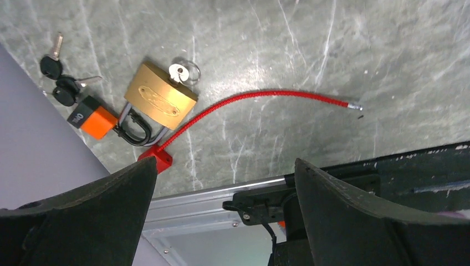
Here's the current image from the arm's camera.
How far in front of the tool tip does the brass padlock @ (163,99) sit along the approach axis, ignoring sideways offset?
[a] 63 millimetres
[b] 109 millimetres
b

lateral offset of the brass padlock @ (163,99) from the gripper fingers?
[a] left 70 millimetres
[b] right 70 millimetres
a

